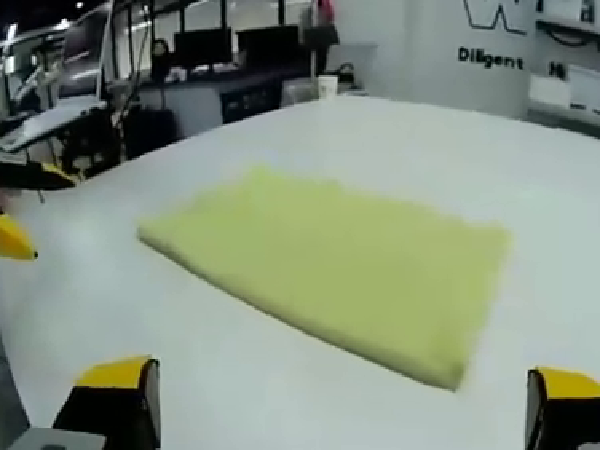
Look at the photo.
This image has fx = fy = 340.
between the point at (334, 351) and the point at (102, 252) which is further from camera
The point at (102, 252), I'd say.
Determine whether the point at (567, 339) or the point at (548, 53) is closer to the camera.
The nearer one is the point at (567, 339).
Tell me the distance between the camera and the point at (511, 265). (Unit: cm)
28.3cm or so.
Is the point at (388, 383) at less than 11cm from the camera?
No.
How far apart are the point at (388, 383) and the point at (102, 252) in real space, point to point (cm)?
Somewhere around 33.8cm.
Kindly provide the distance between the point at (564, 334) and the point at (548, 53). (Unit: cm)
I'd say 256.6cm.
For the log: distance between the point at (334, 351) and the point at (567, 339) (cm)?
Estimated: 18.7cm.
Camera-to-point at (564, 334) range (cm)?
Roughly 19.9cm from the viewpoint.
